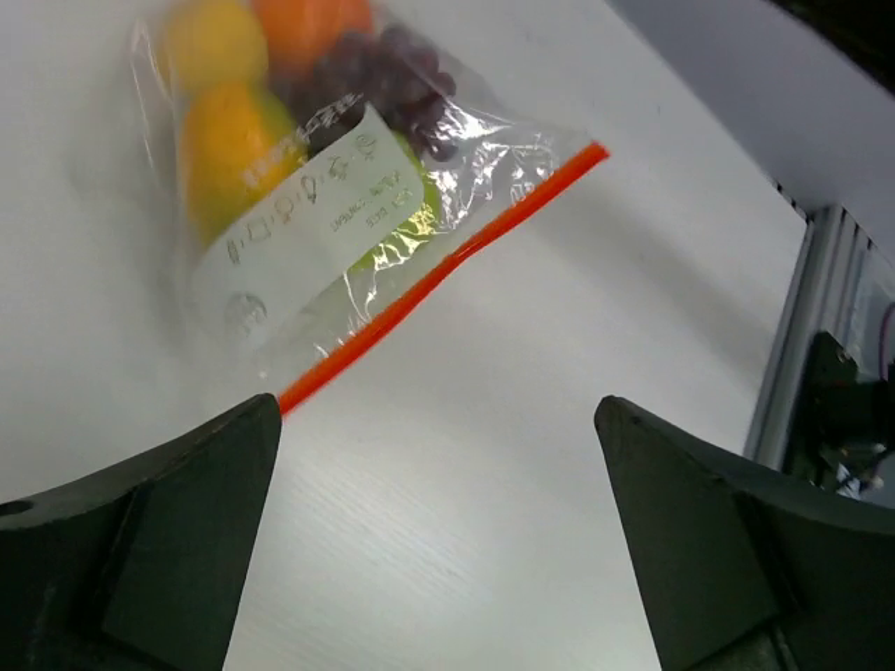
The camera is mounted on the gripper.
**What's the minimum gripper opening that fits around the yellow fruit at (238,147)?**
69 mm.

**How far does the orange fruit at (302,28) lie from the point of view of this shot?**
326 mm.

